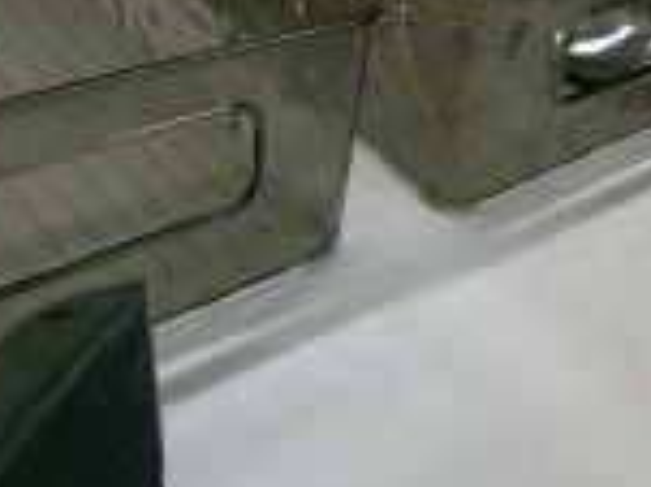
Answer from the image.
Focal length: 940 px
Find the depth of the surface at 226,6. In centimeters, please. 28.1 centimeters
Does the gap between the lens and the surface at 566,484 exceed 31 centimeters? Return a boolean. False
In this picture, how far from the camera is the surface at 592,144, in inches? 12.4 inches
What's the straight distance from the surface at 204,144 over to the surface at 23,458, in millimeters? 237 millimeters
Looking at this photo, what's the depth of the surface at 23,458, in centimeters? 7.2 centimeters
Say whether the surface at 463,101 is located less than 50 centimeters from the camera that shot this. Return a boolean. True
